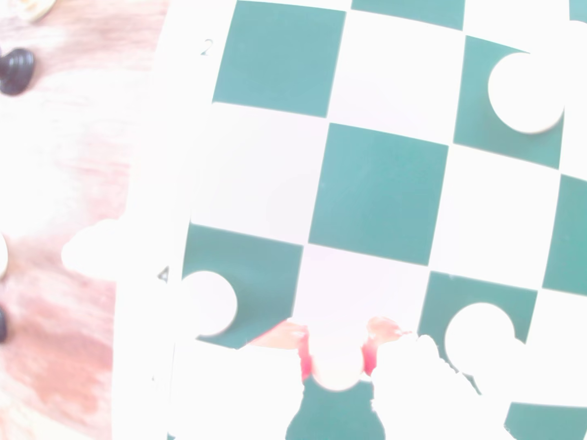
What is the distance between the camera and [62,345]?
0.538 feet

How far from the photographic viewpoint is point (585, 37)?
13.4 cm

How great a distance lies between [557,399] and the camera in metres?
0.138

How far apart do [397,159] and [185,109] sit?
0.224 ft

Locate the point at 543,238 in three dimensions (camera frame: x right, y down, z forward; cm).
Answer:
(7.7, 0.5, 13.9)

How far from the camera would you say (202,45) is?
0.154m

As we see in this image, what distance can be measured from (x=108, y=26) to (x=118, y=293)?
0.317 feet

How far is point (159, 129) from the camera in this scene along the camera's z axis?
6.16 inches

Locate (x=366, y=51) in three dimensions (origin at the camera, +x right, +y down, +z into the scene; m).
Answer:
(0.022, -0.052, 0.146)

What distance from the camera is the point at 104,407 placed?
162 millimetres

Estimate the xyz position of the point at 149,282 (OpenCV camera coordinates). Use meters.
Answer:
(-0.047, 0.020, 0.157)

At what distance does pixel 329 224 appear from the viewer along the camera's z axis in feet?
0.488

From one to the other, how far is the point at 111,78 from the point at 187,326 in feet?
0.291

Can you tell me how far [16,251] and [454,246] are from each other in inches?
6.20

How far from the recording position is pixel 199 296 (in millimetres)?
149

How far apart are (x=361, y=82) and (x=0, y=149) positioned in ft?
0.467

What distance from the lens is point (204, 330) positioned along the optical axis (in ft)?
0.491

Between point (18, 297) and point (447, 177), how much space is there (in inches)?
6.39
